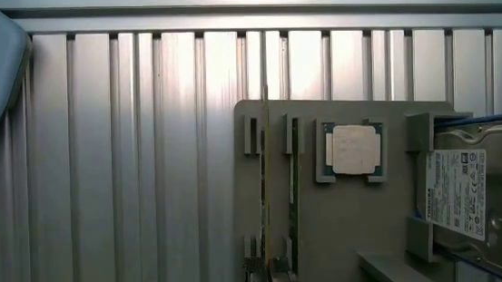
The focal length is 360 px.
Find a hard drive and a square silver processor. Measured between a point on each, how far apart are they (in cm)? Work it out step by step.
Hard drive: pixel (475, 196), depth ≈ 24.6 cm
Square silver processor: pixel (354, 151), depth ≈ 31.7 cm
Gap in the image plane ≈ 7.0 cm
Depth gap = 31.7 - 24.6 = 7.1 cm
Total distance = sqrt(gap in the image plane^2 + depth gap^2) = sqrt(7.0^2 + 7.1^2) = 10.0 cm
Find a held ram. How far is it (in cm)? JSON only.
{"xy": [267, 170], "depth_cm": 32.4}
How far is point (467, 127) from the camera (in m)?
0.261
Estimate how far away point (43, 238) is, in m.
0.331
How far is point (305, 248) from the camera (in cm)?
33.0
